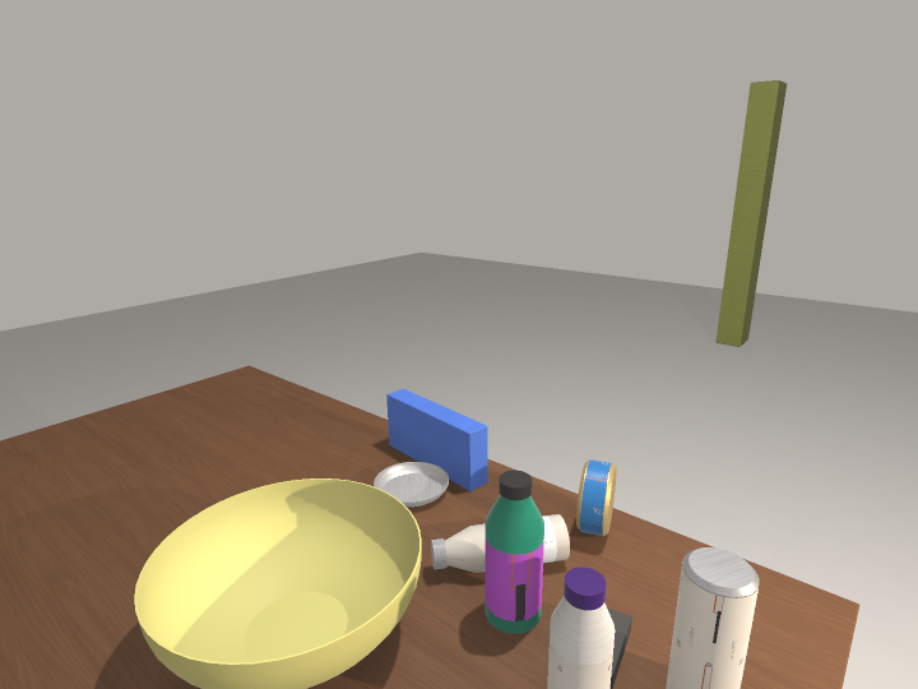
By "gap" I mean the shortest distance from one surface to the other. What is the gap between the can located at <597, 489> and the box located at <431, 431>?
5.4 inches.
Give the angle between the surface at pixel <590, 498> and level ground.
61°.
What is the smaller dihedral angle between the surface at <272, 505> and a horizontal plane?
75°.
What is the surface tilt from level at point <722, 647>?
90°.
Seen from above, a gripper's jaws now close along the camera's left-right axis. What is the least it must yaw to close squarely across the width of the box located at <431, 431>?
43°.
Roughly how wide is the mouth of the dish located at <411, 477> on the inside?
3.9 inches.
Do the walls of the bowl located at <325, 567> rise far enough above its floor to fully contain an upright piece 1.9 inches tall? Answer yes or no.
Yes.
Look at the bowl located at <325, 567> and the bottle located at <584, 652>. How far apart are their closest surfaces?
4.7 inches.
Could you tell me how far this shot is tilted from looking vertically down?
72°.
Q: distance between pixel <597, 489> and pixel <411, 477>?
10.8 inches.
